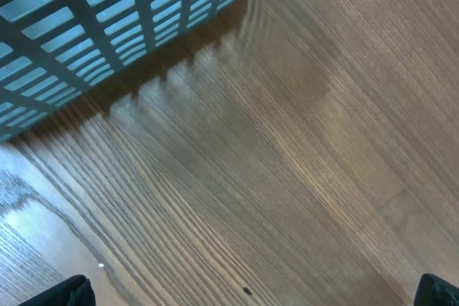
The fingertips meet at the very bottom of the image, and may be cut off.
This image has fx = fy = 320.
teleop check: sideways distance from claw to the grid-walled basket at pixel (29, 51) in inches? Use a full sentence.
In the left-right direction, the grid-walled basket at pixel (29, 51) is displaced from the claw by 5.0 inches to the left.
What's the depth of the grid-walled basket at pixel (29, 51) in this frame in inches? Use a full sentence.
The camera is separated from the grid-walled basket at pixel (29, 51) by 7.1 inches.
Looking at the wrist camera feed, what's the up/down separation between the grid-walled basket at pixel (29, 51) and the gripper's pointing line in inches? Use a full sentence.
Looking through the wrist camera, the vertical separation between the gripper's forward line and the grid-walled basket at pixel (29, 51) is 2.3 inches up.
